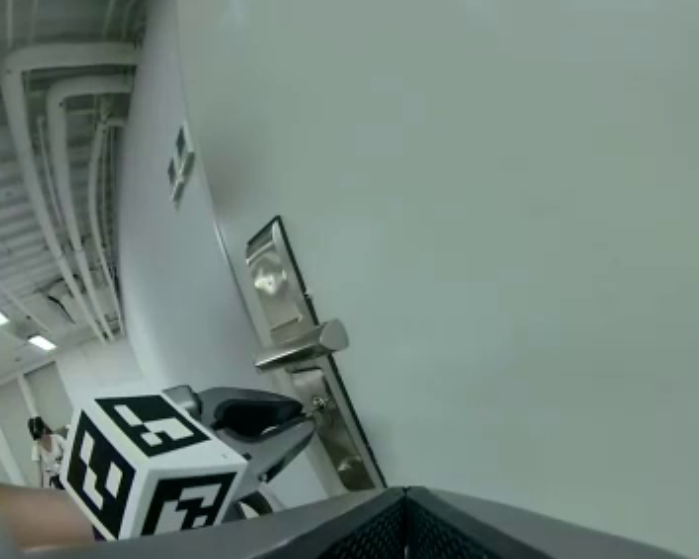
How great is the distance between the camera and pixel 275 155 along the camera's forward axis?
0.974 ft

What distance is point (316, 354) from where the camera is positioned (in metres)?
0.21

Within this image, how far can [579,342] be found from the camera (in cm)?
14.0

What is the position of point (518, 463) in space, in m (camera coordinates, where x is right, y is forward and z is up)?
(0.125, 0.172, -0.135)

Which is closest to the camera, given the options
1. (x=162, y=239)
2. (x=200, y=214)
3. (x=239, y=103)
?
(x=239, y=103)

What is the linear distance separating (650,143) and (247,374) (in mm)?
708

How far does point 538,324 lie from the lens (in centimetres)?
15.7

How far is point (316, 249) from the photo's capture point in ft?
0.91

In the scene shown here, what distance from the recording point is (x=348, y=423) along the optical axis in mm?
282

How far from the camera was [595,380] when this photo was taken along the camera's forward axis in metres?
0.13

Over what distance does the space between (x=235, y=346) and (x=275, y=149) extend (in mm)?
480

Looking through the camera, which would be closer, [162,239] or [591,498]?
[591,498]

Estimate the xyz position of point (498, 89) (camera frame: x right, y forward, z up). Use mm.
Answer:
(81, 155, 116)

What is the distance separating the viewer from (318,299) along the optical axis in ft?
0.95

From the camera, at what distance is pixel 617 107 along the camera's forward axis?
0.372 feet

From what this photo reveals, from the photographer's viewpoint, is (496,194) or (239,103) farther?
(239,103)

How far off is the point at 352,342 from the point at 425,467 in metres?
0.14

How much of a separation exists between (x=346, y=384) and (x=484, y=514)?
0.23m

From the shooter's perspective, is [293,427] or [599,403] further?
[293,427]

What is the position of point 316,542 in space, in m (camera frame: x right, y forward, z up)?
(-0.012, 0.060, -0.066)

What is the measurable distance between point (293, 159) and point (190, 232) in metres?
0.55

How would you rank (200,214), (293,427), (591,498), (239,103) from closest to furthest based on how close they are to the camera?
(591,498) < (293,427) < (239,103) < (200,214)
